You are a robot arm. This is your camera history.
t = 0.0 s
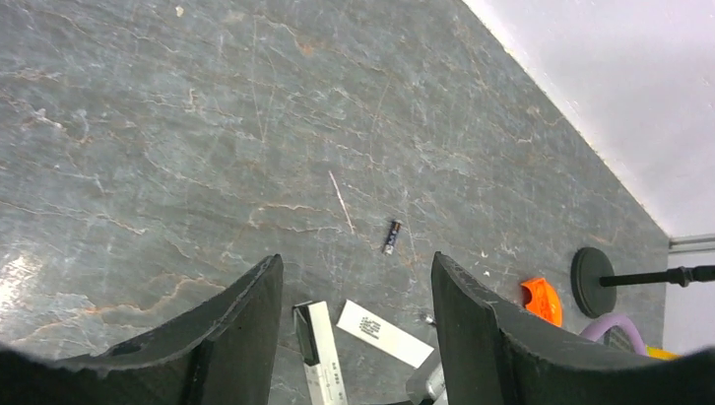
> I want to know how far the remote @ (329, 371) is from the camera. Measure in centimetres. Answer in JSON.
{"answer_cm": 37}
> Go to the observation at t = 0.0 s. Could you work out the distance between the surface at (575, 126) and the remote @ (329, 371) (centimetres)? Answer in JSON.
{"answer_cm": 63}
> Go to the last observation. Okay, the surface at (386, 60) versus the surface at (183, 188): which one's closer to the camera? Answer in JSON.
{"answer": "surface at (183, 188)"}
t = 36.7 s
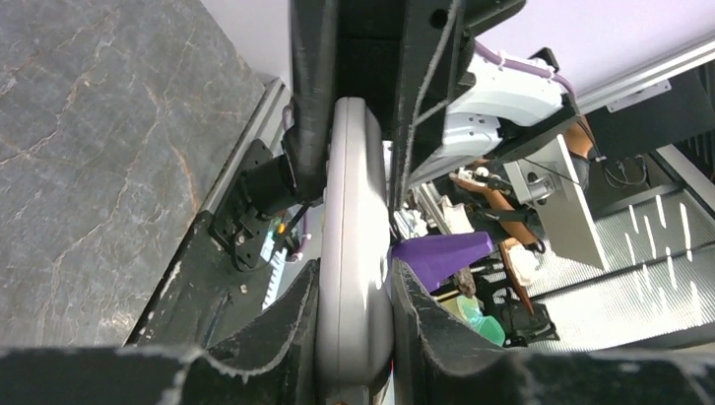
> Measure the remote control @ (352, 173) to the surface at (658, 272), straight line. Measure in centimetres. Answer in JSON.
{"answer_cm": 466}
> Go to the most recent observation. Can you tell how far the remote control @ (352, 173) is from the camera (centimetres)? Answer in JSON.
{"answer_cm": 15}
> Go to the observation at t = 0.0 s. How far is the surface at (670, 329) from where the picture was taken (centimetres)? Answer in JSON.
{"answer_cm": 81}
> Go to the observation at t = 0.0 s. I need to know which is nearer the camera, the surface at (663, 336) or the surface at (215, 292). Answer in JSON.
{"answer": "surface at (215, 292)"}
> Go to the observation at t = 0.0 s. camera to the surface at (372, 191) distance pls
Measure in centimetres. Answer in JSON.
{"answer_cm": 47}
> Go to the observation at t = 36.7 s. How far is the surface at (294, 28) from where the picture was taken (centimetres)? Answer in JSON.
{"answer_cm": 17}
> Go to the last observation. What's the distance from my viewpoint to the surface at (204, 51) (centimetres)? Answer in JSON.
{"answer_cm": 58}
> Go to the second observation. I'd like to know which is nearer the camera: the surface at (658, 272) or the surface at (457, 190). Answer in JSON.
{"answer": "surface at (457, 190)"}
